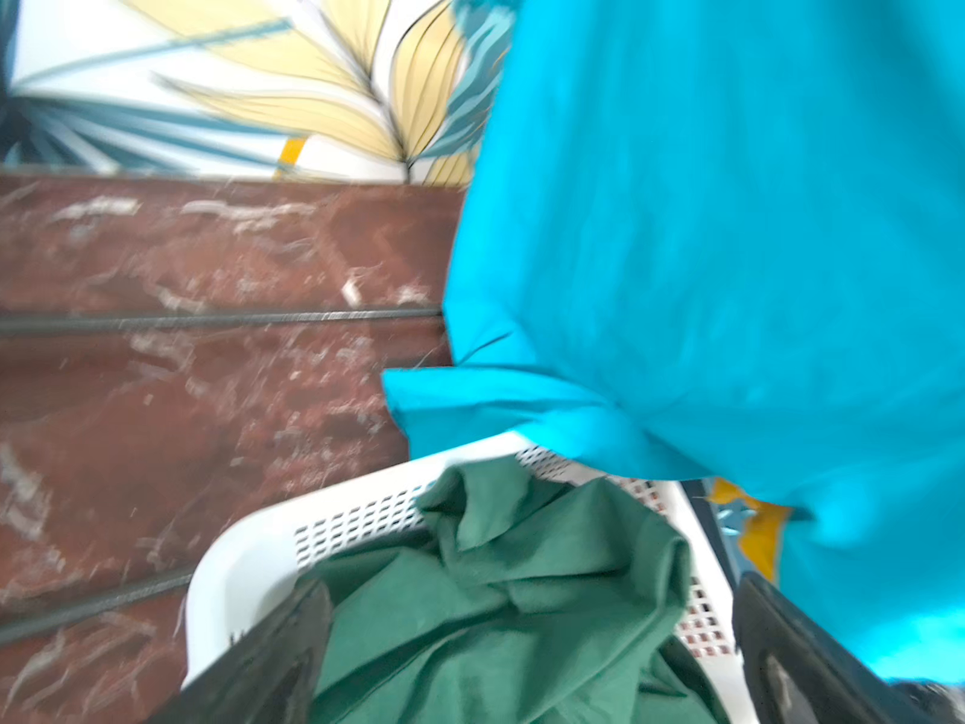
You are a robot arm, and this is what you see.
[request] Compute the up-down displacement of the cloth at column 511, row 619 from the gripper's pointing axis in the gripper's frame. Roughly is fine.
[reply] 18 centimeters down
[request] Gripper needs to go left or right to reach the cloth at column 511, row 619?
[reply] left
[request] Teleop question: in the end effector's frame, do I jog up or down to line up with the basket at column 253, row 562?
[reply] down
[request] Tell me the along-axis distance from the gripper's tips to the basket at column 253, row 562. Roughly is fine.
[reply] ~9 centimeters
